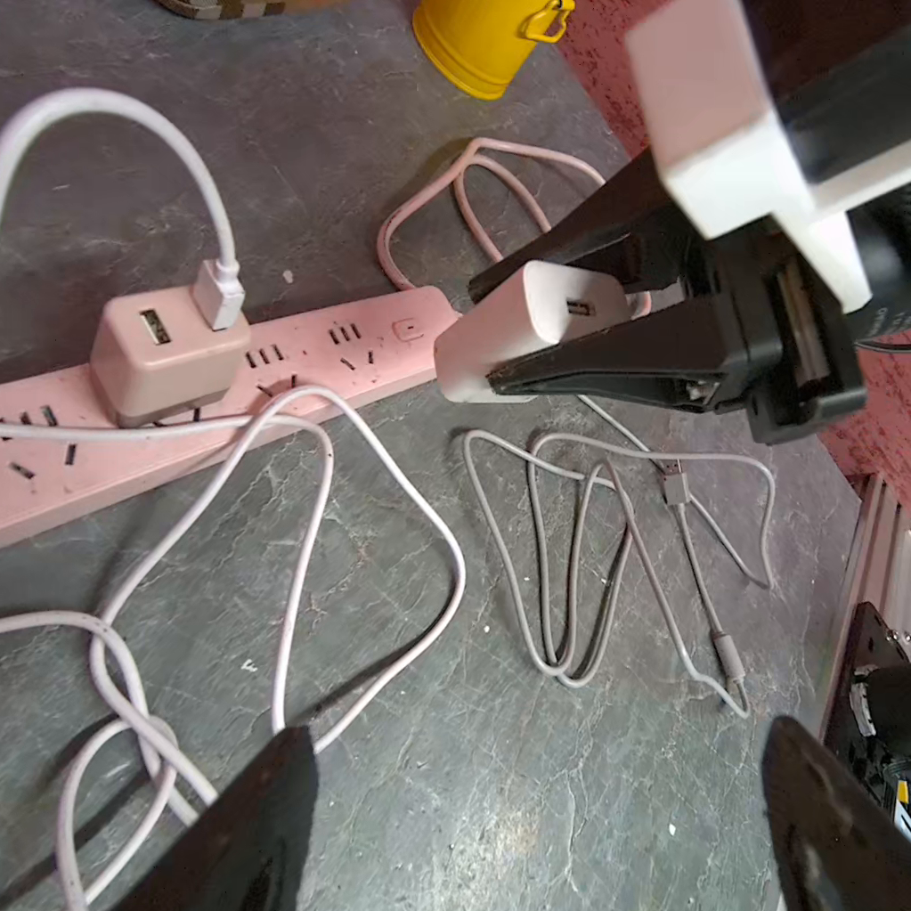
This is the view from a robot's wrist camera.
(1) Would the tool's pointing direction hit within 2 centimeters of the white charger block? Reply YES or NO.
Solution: NO
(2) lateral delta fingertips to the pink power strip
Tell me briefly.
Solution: Approximately 16.9 centimeters left.
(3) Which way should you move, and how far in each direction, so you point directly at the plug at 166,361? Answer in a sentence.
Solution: Move the gripper 11.9 centimeters left and 1.4 centimeters up.
